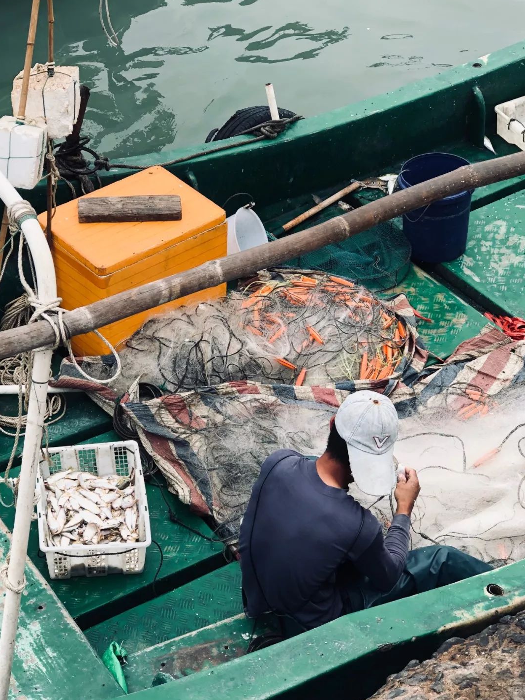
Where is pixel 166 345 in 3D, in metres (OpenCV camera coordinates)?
(-0.60, -0.03, 5.23)

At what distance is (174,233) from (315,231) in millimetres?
1431

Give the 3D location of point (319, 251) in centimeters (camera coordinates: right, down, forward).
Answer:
(43, -74, 634)

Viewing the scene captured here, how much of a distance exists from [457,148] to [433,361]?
2.77 meters

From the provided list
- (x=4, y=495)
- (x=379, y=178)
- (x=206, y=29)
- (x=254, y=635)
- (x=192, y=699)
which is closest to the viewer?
(x=192, y=699)

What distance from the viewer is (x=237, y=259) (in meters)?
3.80

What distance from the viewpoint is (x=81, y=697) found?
3078 mm

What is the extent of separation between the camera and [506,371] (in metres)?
5.18

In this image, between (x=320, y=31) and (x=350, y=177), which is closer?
(x=350, y=177)

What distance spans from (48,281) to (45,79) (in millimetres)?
951

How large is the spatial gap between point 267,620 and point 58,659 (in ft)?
3.40

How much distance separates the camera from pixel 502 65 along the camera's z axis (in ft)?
23.9

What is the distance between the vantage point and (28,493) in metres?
2.93

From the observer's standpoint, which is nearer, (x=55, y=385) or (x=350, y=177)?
(x=55, y=385)

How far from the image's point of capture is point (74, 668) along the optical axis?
10.5 ft

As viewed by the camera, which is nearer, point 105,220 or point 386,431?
point 386,431

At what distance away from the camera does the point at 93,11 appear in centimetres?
1177

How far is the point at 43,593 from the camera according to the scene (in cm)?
351

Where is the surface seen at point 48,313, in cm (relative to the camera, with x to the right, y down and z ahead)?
(-74, -13, 292)

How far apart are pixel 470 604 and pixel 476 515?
4.14ft

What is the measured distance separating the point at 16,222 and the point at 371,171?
4739 millimetres

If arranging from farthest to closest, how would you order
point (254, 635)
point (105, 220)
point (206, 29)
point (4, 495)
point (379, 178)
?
1. point (206, 29)
2. point (379, 178)
3. point (105, 220)
4. point (4, 495)
5. point (254, 635)

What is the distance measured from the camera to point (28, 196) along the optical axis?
225 inches
